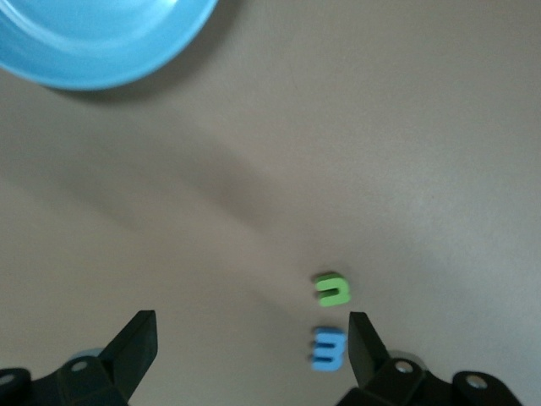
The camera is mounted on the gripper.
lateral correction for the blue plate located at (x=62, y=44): left
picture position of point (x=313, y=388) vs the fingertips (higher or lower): lower
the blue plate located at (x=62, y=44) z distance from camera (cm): 20.7
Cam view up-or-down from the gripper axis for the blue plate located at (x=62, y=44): up
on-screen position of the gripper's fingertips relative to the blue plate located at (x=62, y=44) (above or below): below
